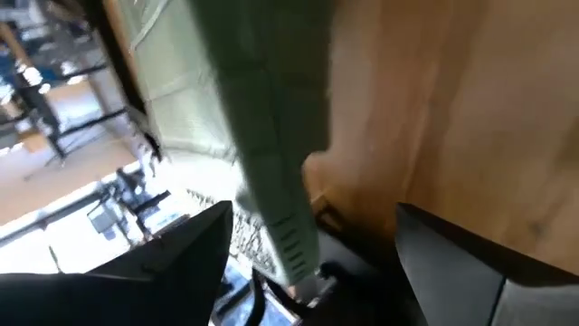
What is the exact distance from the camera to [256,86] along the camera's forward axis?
0.090 m

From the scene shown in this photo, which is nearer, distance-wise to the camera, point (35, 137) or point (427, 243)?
point (427, 243)

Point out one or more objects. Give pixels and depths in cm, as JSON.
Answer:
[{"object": "sage-green foam sole", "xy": [270, 163], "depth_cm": 10.1}]

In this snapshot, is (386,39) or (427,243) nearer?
(427,243)

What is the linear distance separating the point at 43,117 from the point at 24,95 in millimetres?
188

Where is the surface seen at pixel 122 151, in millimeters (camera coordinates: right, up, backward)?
(-2304, 194, -3963)

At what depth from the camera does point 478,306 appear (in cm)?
6.4

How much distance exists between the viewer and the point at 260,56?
0.288 ft

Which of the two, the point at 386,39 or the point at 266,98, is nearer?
the point at 266,98

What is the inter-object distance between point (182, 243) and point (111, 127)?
4.615 metres

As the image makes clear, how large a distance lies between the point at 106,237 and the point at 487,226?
14.489 feet

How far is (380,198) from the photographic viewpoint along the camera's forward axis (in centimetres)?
16.1

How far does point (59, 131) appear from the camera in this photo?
2.429 m

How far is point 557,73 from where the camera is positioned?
84mm

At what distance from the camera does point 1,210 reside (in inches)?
131.27

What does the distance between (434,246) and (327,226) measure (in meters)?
0.114

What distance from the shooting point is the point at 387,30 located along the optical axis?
11.4 centimetres

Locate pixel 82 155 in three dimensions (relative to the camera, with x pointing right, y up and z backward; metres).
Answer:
(-2.709, 0.138, -3.759)
